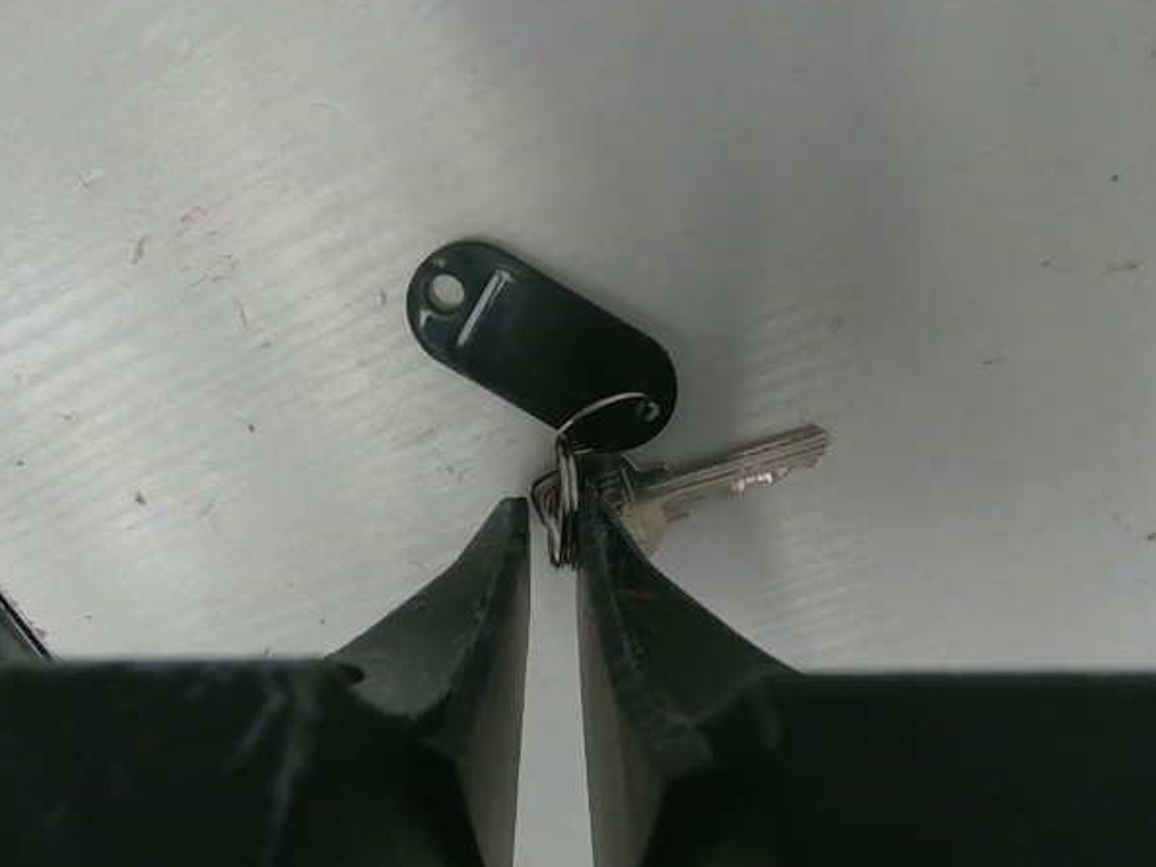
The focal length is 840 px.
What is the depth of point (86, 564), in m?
0.167
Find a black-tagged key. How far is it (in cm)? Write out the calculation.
Location: (504, 325)
Edge pixels: (417, 273), (666, 420)
Apparent span = sqrt((666 - 417)**2 + (420 - 273)**2) = 289 px
True span ~ 4.8 cm
Distance from the camera = focal length * true span / apparent span = 840 * 4.8 / 289 = 14.0 cm
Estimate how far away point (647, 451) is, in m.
0.148
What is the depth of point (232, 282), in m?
0.142
